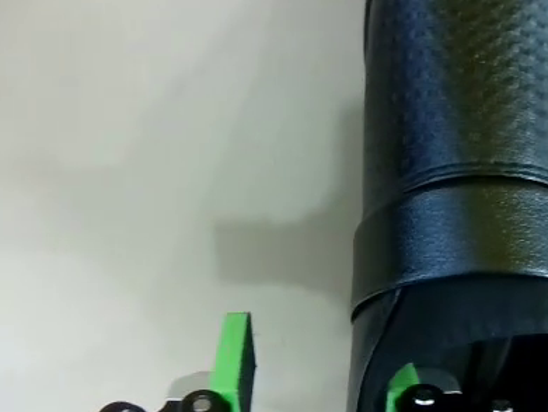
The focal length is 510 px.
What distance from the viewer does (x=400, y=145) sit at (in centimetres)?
12.9

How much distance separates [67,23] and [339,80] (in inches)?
4.38

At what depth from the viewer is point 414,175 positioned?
12.4 centimetres

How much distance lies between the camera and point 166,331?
224mm

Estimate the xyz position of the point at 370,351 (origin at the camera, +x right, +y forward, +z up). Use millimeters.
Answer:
(21, 109, -32)

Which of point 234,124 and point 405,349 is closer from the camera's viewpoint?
point 405,349

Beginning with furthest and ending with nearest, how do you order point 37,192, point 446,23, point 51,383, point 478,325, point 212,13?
point 51,383
point 37,192
point 212,13
point 446,23
point 478,325

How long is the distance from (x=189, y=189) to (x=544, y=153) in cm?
13.3

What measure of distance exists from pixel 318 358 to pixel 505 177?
13.4 cm

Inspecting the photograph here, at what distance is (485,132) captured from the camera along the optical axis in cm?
11.6

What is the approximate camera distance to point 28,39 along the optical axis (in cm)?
18.9

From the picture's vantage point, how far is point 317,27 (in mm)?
176

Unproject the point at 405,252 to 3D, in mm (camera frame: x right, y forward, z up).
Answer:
(31, 117, -11)

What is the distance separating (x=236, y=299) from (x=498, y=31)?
0.486 feet

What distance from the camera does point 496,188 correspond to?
0.112m

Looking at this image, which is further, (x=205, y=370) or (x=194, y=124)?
(x=205, y=370)

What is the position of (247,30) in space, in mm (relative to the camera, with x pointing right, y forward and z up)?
(-10, 179, 64)

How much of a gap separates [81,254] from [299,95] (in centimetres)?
11.8

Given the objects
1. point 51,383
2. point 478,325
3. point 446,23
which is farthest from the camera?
point 51,383

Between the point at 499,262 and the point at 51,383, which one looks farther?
the point at 51,383

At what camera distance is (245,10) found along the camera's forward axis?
0.177 m

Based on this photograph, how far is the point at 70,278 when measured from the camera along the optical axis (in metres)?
0.221
